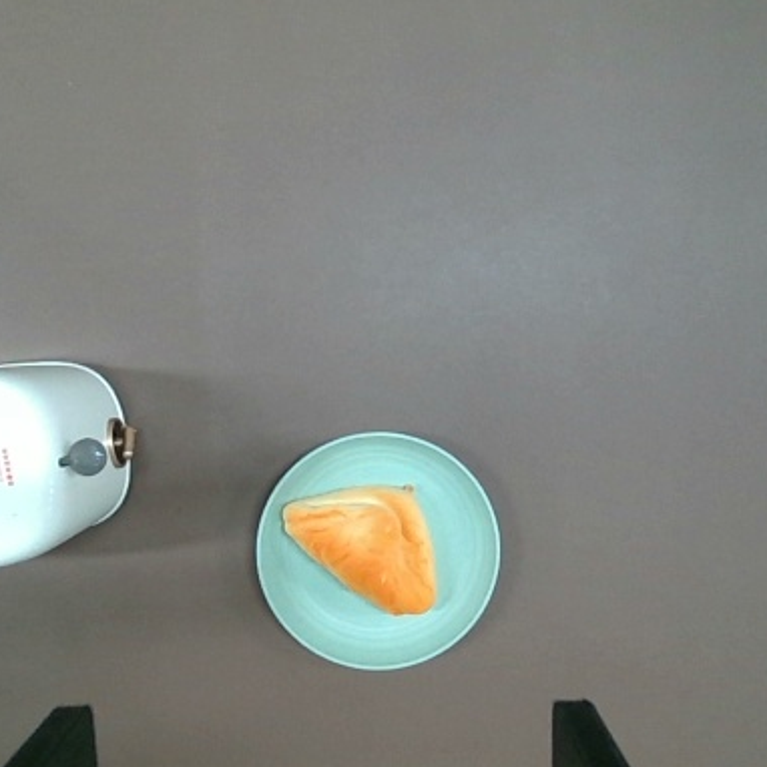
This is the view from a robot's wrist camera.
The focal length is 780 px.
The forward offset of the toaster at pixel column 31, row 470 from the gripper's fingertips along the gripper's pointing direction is 329 mm.
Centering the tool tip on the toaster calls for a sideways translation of 211 mm left.
